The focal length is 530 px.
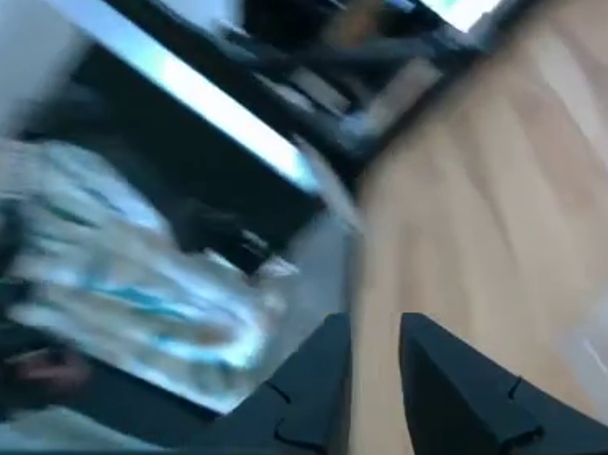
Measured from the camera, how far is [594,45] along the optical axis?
0.468 metres

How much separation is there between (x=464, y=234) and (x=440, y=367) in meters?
0.405

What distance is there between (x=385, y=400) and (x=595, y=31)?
0.382 m

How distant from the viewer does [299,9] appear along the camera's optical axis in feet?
4.567

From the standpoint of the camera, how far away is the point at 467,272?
0.430 m

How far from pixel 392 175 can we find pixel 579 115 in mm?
275

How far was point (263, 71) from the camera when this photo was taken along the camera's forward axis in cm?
68.2

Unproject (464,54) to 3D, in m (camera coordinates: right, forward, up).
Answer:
(0.196, 0.648, 0.211)

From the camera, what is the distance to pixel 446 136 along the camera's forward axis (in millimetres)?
615

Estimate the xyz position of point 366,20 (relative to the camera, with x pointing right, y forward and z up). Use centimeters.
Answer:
(15.8, 135.7, 52.1)

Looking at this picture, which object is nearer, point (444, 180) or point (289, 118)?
point (444, 180)

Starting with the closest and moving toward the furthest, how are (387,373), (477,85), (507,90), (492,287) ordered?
(492,287), (387,373), (507,90), (477,85)

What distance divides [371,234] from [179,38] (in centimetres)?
31.9

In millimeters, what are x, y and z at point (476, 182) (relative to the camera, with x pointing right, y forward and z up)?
(164, 500, 43)

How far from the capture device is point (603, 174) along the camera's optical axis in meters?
0.364

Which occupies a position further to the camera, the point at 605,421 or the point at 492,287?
the point at 492,287

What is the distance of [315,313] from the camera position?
0.632m

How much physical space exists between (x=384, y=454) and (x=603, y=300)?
19.1 centimetres

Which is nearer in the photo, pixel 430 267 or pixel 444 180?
pixel 430 267

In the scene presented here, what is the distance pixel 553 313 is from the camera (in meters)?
0.330

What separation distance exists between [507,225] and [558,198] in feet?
0.151

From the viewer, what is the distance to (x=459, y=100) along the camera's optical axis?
64.3 cm

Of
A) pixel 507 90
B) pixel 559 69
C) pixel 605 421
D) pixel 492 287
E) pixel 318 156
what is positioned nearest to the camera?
pixel 605 421
